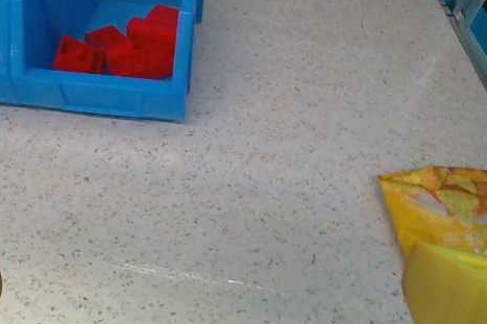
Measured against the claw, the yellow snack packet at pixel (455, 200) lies right.
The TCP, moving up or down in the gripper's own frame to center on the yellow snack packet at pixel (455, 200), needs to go 0.12 m down.
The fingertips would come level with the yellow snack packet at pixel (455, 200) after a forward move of 0.18 m.
